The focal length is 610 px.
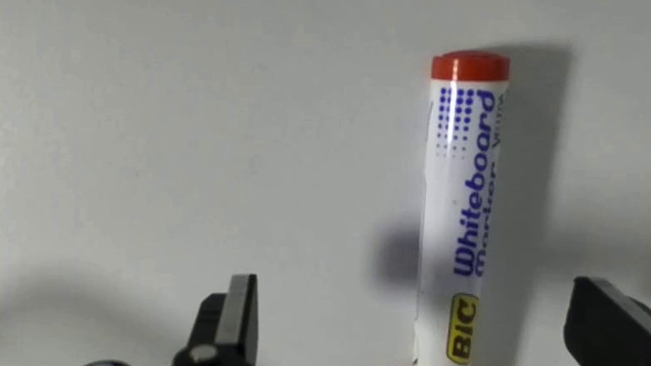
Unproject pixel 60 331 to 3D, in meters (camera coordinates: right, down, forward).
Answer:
(-0.093, 0.052, 0.208)

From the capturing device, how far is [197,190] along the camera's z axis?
0.19 meters

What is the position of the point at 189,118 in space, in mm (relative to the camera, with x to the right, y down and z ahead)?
(-42, -20, 188)

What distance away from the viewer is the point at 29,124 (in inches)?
7.54

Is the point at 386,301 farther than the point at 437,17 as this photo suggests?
Yes

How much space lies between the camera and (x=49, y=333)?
20.9 cm

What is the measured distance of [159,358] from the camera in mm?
209

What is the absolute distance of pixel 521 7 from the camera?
0.571 feet

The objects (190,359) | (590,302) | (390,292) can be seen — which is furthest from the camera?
(390,292)

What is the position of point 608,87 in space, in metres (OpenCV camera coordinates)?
(0.079, -0.026, 0.177)

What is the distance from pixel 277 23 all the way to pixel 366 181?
0.175 ft

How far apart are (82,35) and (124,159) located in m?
0.04

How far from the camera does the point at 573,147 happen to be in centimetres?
18.2

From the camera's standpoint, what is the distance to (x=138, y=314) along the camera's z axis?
0.20 metres

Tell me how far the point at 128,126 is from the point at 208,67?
0.104 ft

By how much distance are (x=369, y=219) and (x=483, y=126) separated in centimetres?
4.7

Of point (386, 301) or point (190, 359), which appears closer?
point (190, 359)

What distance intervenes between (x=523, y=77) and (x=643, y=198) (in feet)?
0.17

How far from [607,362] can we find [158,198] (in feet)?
0.45

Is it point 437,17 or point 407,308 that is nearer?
point 437,17

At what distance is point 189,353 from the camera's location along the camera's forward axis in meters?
0.11

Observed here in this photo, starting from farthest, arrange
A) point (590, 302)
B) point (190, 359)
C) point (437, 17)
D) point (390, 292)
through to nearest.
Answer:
point (390, 292) > point (437, 17) > point (590, 302) > point (190, 359)

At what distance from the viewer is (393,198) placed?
190 mm
